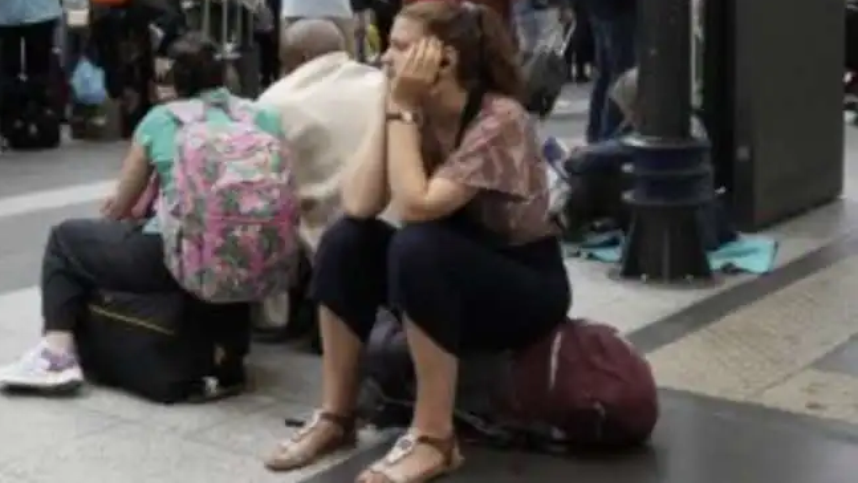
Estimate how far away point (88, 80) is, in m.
11.305
